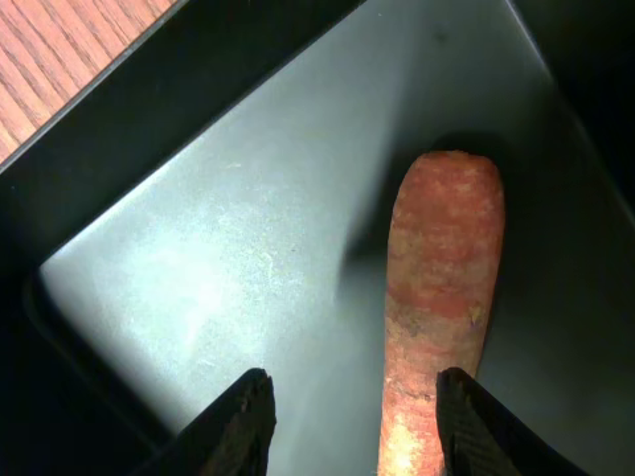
[request] Range to point [240, 163]? Measure in inches. Roughly is fine. Write numbers in words.
[reply] Five inches.
[request] ok so point [207, 310] and point [470, 76], which one is further away from the camera in this shot
[reply] Point [207, 310].
[request] What distance separates point [617, 332] from the camera? Measure in inches. Roughly is fine. Write numbers in words.
[reply] Five inches.
[request] I'd like the distance from the camera to point [125, 169]. Measure in inches. Roughly is fine. Write numbers in words.
[reply] Five inches.
[request] Not the pixel distance, the real one: how far is point [207, 310] from point [617, 332]? Measure in inches. Roughly is fine. Write numbers in words.
[reply] Five inches.
[request] Point [240, 163] to point [565, 447], how far? Measure in inches. Roughly is fine. Write numbers in words.
[reply] Five inches.
